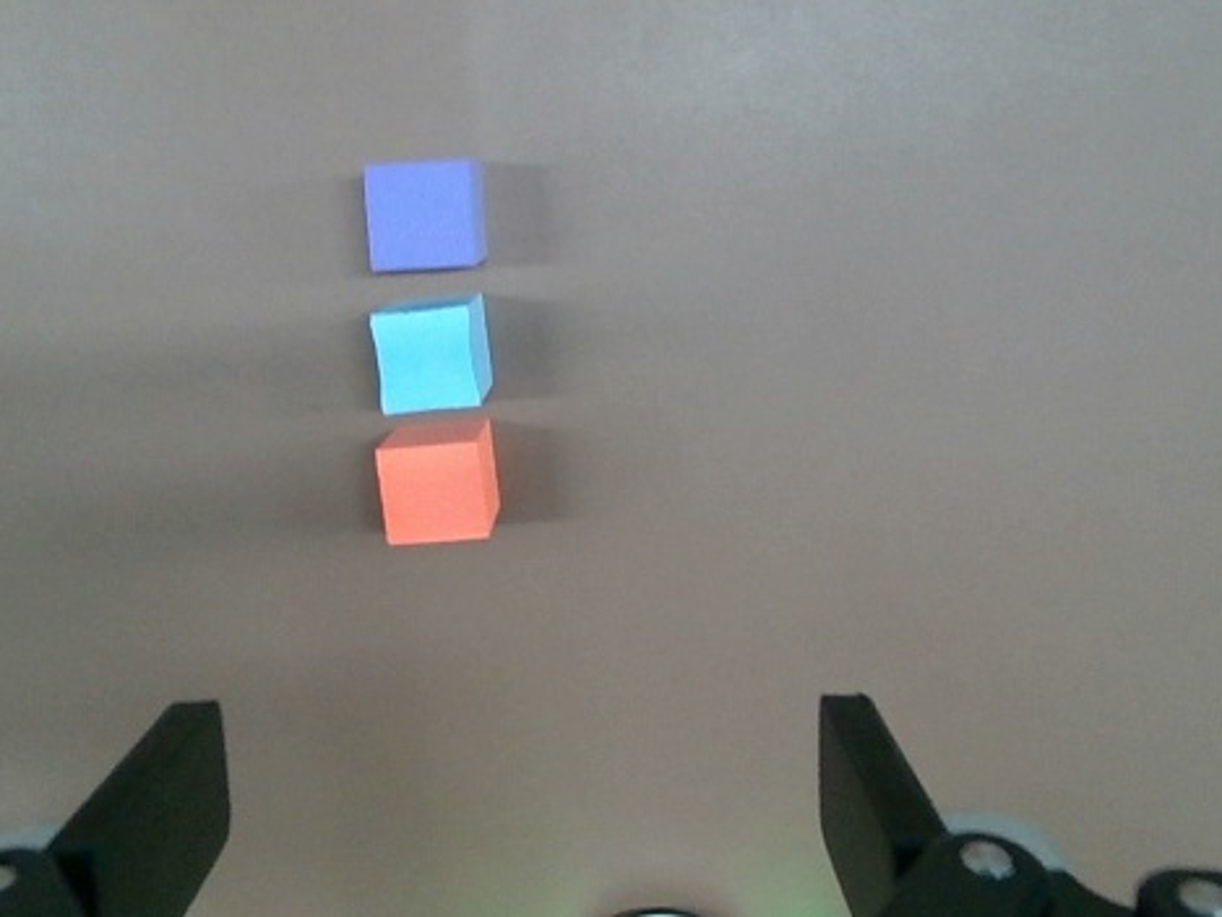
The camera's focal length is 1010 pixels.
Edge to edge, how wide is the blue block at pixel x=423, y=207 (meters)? 0.065 m
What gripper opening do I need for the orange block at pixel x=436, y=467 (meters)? 0.069 m
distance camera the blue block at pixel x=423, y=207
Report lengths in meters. 0.569 m
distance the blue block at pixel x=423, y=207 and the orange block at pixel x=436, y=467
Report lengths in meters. 0.154 m
